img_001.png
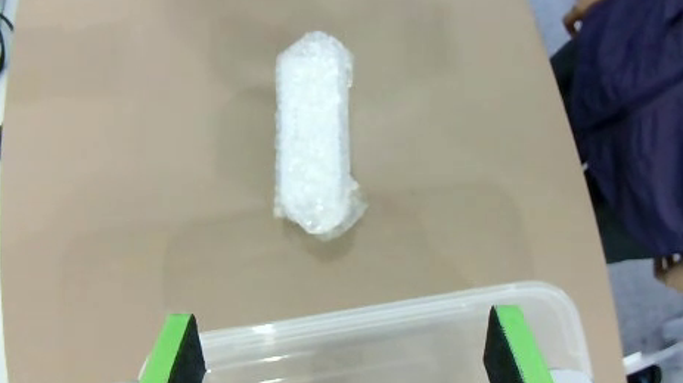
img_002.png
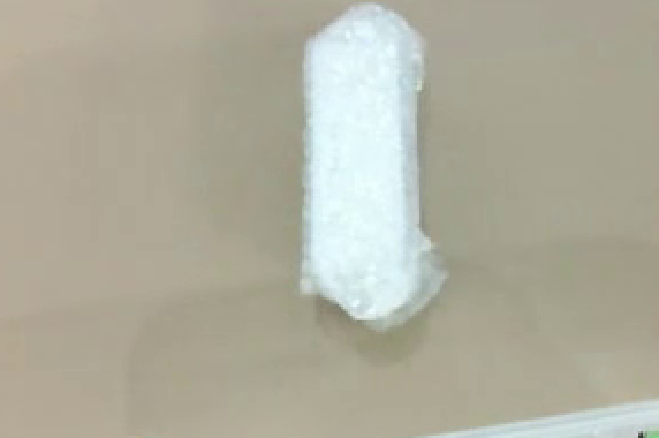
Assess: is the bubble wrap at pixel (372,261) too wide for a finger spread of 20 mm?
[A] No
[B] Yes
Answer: [B]
